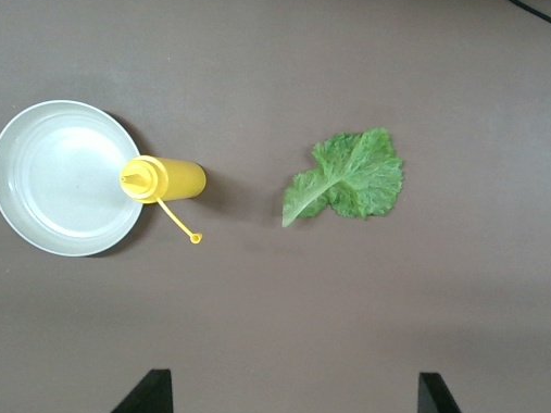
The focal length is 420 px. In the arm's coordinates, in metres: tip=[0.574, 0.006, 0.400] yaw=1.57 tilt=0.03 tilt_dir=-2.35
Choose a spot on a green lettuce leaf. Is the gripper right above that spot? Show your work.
Green lettuce leaf: at (357, 178)
Going straight down, the gripper lands at: (321, 244)
Gap right in the image ≈ 0.046 m
Gap up in the image ≈ 0.087 m
Image right, in the arm's axes = (cos(yaw), sin(yaw)) = (cos(1.57), sin(1.57)) = (0.001, 1.000)
Image up, in the arm's axes = (-sin(yaw), cos(yaw)) = (-1.000, 0.001)
Move = gap right × image right + gap up × image up = 0.046 × (0.001, 1.000) + 0.087 × (-1.000, 0.001) = (-0.087, 0.046) m
Target = tip + move = (0.574, 0.006) + (-0.087, 0.046) = (0.487, 0.052) m
Distance to move = √((-0.087)² + 0.046²) = 0.098 m
Lined up (within 0.02 m)? 0.098 ≥ 0.02, so no
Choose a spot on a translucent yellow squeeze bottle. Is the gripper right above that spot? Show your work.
Translucent yellow squeeze bottle: at (151, 178)
Going straight down, the gripper lands at: (321, 244)
Gap right in the image ≈ -0.159 m
Gap up in the image ≈ 0.087 m
Image right, in the arm's axes = (cos(yaw), sin(yaw)) = (cos(1.57), sin(1.57)) = (0.001, 1.000)
Image up, in the arm's axes = (-sin(yaw), cos(yaw)) = (-1.000, 0.001)
Move = gap right × image right + gap up × image up = -0.159 × (0.001, 1.000) + 0.087 × (-1.000, 0.001) = (-0.087, -0.159) m
Target = tip + move = (0.574, 0.006) + (-0.087, -0.159) = (0.487, -0.153) m
Distance to move = √((-0.087)² + (-0.159)²) = 0.181 m
Lined up (within 0.02 m)? 0.181 ≥ 0.02, so no
